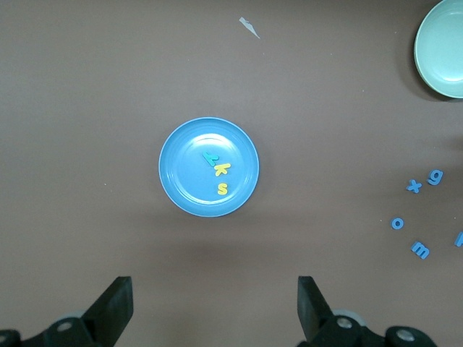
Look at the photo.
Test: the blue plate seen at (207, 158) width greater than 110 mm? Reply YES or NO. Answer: YES.
